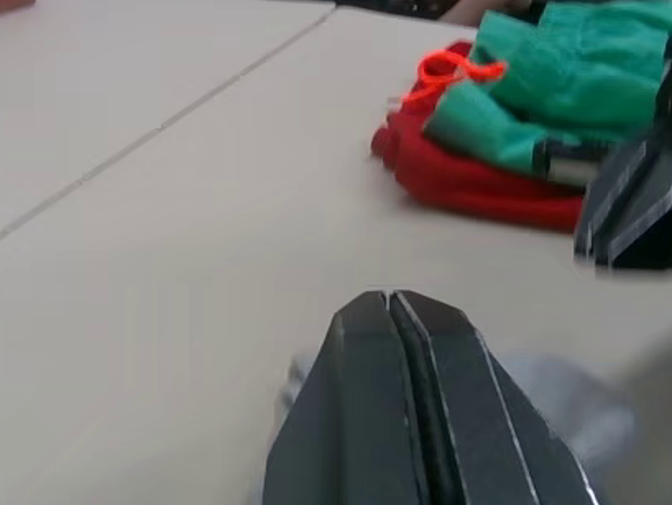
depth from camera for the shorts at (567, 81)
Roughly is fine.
34 cm, roughly.
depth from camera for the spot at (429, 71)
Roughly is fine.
39 cm, roughly.
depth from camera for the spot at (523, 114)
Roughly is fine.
35 cm, roughly.
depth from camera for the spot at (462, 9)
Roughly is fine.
94 cm, roughly.
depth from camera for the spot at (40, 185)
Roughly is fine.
32 cm, roughly.
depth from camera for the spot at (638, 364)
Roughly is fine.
24 cm, roughly.
